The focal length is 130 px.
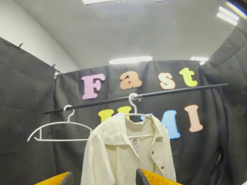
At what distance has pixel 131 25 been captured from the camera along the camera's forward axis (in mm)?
2195

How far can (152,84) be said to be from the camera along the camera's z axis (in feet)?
4.18

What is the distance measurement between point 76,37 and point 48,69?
1503 millimetres

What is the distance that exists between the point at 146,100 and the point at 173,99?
272mm

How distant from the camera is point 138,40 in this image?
2586 millimetres

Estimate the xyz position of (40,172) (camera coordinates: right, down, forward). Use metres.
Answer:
(-0.733, 0.804, 0.701)

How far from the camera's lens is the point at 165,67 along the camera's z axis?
4.599 feet

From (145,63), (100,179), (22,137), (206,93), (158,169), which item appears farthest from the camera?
(145,63)

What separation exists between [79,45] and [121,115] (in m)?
2.86

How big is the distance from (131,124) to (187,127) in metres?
0.71

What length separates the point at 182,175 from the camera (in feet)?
2.33

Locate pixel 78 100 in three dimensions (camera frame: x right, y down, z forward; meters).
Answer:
(-0.517, 0.091, 1.364)

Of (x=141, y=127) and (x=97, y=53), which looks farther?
(x=97, y=53)

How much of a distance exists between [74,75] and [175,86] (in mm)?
1271

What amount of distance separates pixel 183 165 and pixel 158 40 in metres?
2.65

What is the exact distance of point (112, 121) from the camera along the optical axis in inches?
17.91

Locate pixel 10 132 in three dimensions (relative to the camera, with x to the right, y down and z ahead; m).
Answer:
(-0.873, 0.323, 0.623)

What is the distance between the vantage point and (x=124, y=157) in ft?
1.33

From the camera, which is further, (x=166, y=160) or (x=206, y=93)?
(x=206, y=93)

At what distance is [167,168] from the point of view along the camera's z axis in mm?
450

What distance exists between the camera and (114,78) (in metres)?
1.44

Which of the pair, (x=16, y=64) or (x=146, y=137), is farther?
(x=16, y=64)

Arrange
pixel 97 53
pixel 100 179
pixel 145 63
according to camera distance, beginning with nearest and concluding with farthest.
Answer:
1. pixel 100 179
2. pixel 145 63
3. pixel 97 53
